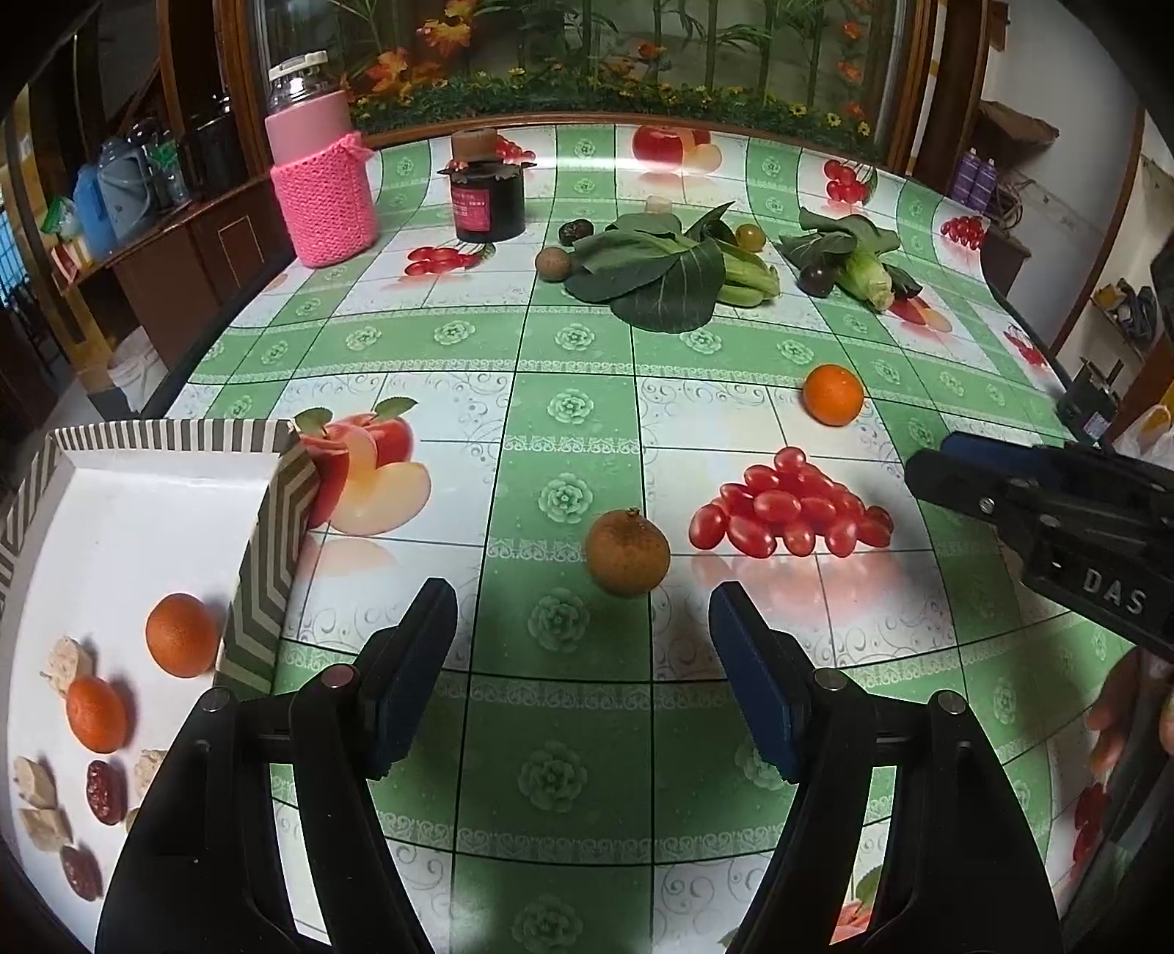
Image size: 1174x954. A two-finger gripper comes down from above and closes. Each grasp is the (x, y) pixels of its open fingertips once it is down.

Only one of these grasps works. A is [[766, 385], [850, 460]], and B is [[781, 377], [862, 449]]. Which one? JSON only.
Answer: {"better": "B", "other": "slips"}

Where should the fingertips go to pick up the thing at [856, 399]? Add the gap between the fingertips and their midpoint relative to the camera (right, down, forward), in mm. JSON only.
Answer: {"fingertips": [[776, 396], [876, 415]], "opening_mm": 60, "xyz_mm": [123, -36, 200]}

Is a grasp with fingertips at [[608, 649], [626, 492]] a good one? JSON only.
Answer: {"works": true}

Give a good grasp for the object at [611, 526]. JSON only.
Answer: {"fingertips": [[554, 550], [693, 581]]}

